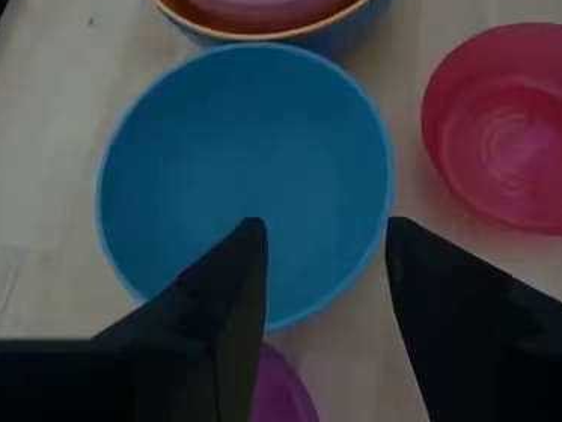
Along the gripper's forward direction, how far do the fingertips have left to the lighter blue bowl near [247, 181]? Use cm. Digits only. 18.9
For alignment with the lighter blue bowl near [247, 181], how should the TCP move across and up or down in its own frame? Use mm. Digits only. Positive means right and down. (-36, 65)
